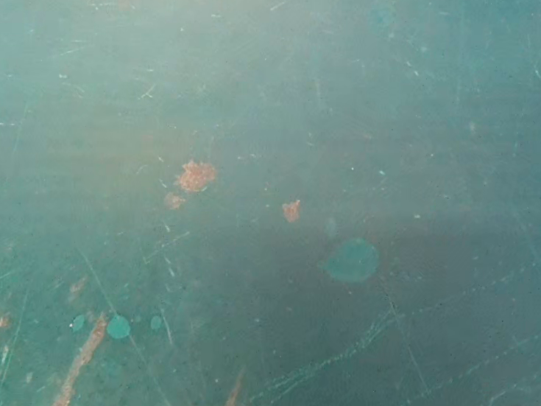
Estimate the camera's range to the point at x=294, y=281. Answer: About 18.0 centimeters
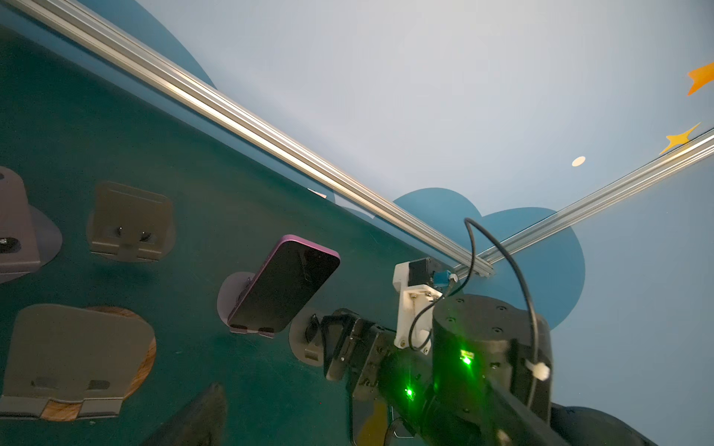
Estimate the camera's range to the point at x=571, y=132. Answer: About 49.0 centimeters
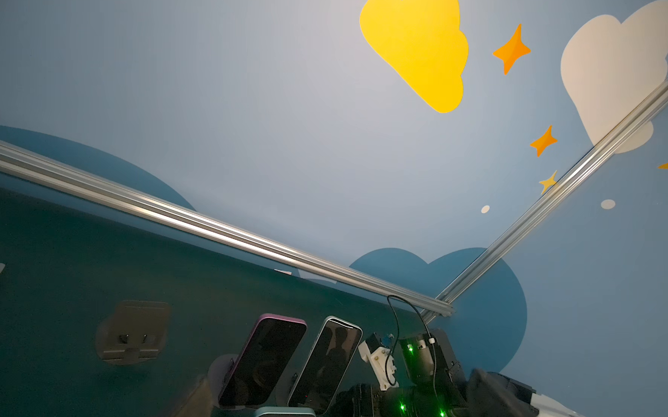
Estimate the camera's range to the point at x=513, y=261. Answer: About 75.6 centimeters
